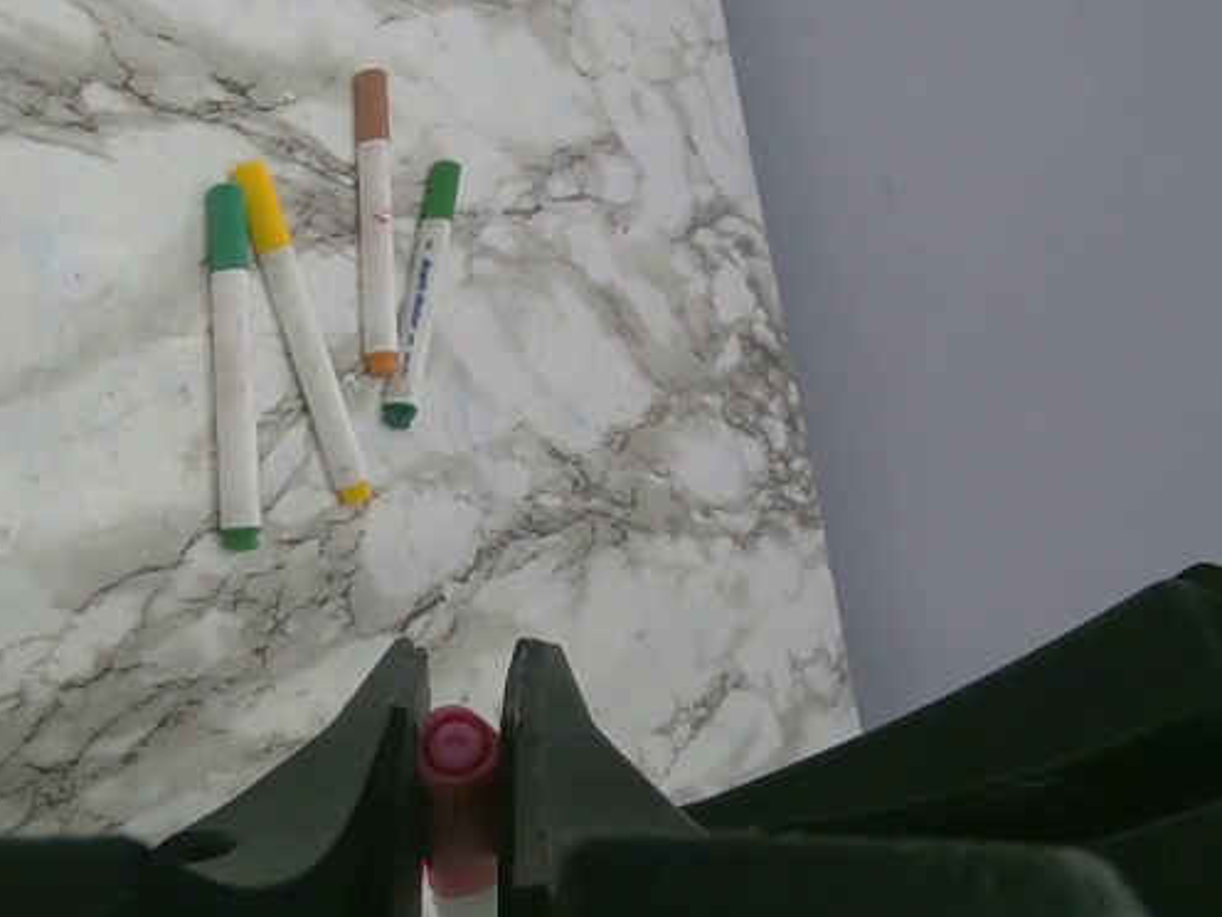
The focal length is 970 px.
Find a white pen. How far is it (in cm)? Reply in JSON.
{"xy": [269, 228], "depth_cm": 33.2}
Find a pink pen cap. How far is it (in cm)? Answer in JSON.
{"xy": [459, 745], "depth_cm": 12.1}
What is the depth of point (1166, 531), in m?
0.584
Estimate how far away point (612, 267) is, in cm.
51.2
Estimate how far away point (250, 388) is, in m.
0.316
